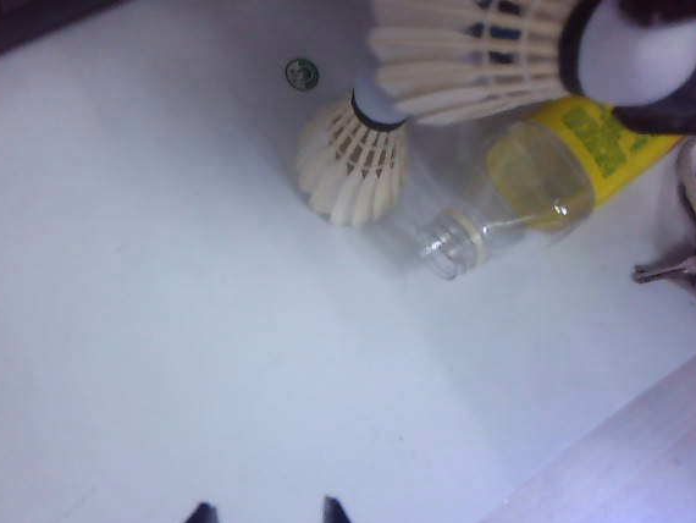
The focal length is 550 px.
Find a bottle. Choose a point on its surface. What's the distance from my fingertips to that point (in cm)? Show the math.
Where the fingertips would meet: pixel (272, 517), depth: about 9.5 cm
Bottle: pixel (564, 159), depth: about 24.8 cm
Ahead = object depth - fingertip depth = 24.8 - 9.5 = 15.3 cm
Right of the fingertips: about 11.5 cm
Down from the fingertips: about -9.8 cm
Distance = sqrt(ahead^2 + right^2 + down^2) = sqrt(15.3^2 + 11.5^2 + (-9.8)^2) = 21.5 cm
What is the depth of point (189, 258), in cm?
26.9
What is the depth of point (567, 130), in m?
0.250
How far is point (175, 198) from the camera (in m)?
0.274
